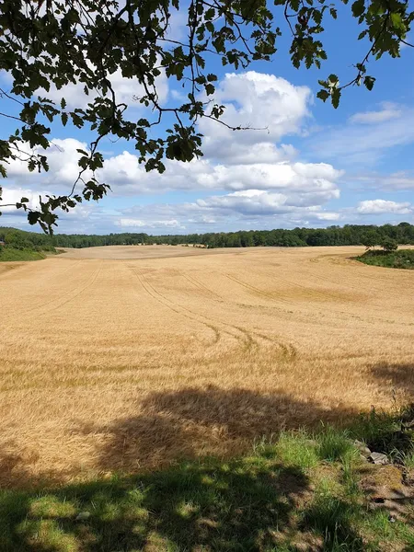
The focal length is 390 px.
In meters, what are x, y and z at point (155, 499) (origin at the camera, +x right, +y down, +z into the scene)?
(-0.50, 2.14, 3.74)

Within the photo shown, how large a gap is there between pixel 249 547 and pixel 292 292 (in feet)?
127

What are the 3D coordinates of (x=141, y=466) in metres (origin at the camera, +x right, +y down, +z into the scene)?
(-0.89, 2.58, 5.26)

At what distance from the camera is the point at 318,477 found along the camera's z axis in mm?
4109

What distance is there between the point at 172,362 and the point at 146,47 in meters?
9.58

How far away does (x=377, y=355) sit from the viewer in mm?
13070

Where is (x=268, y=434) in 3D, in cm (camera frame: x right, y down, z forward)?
(99, 257, 630)

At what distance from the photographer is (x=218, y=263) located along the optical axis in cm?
6644

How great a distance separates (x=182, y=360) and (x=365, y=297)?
29.6 metres

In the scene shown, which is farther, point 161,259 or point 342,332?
point 161,259

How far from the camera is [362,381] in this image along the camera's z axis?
31.9ft

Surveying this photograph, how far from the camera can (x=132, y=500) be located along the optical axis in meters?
3.73

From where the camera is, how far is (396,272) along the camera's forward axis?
54562 mm

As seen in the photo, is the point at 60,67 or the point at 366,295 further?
the point at 366,295

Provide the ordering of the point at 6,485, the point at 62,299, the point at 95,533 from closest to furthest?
the point at 95,533
the point at 6,485
the point at 62,299

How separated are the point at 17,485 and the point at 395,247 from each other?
73310 millimetres

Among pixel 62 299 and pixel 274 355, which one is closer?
pixel 274 355

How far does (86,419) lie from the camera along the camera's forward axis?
274 inches

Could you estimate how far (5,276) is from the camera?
51531mm

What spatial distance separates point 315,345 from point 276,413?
8.17 meters

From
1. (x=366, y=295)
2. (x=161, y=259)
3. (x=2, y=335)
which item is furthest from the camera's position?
(x=161, y=259)

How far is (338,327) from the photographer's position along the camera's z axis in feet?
68.2

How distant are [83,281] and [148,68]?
44903 millimetres
